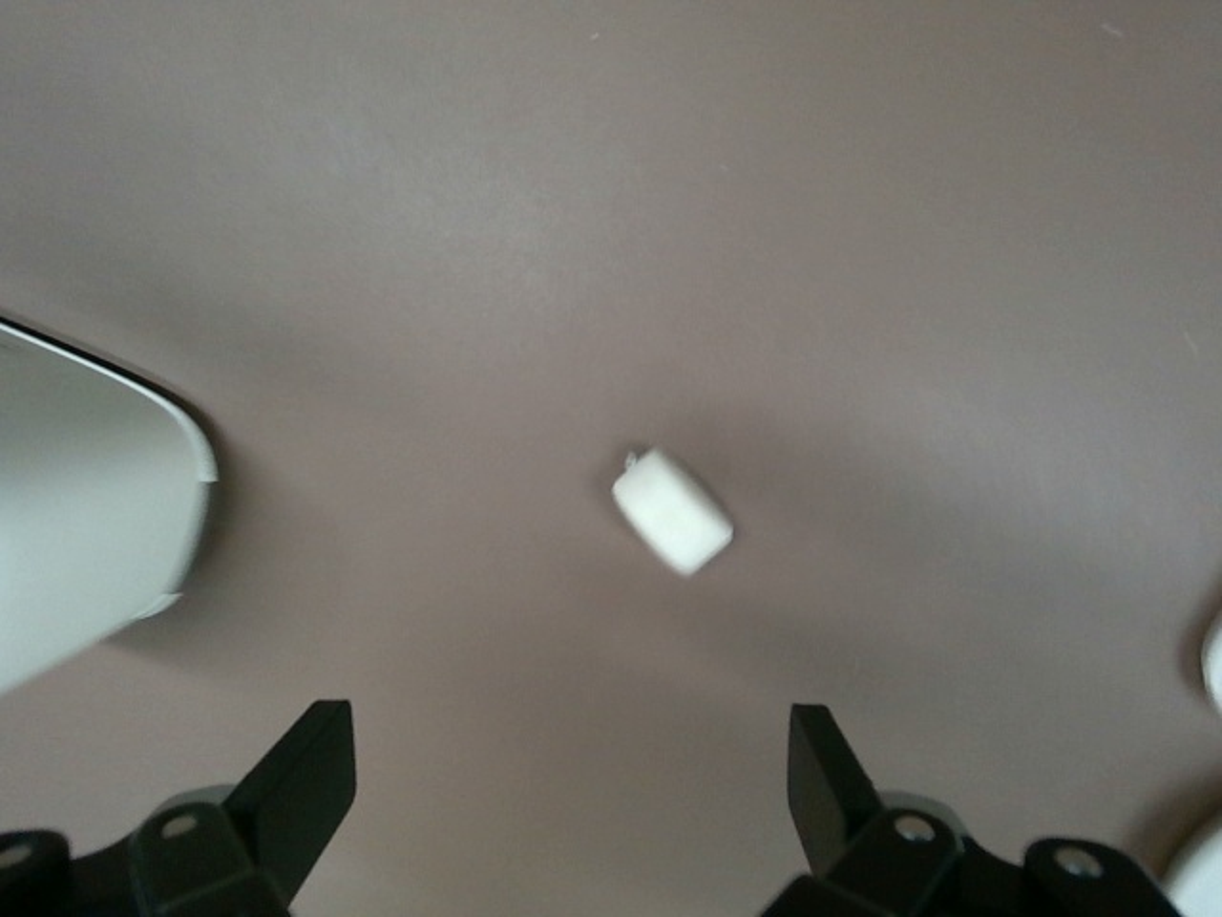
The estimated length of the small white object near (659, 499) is 2.6 inches.
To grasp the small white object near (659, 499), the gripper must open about 1.5 inches.
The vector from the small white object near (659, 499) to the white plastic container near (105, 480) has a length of 10.0 inches.
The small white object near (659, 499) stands 1.2 inches high.
